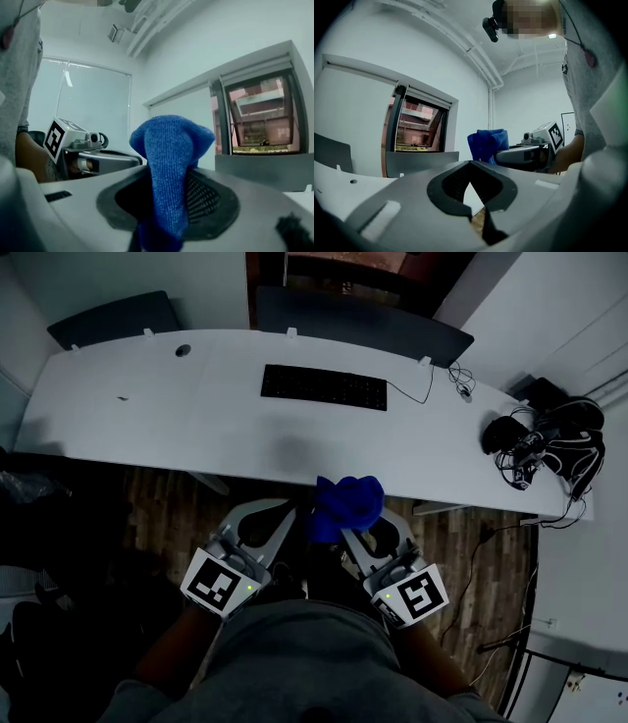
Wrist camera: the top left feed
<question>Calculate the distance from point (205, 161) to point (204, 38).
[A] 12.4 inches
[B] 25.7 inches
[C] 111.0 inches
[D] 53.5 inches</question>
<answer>[D] 53.5 inches</answer>
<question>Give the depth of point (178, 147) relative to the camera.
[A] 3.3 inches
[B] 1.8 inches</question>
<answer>[A] 3.3 inches</answer>
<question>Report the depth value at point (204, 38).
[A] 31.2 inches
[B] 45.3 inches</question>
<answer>[A] 31.2 inches</answer>
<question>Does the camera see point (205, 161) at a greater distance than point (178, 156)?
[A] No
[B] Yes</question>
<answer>[B] Yes</answer>
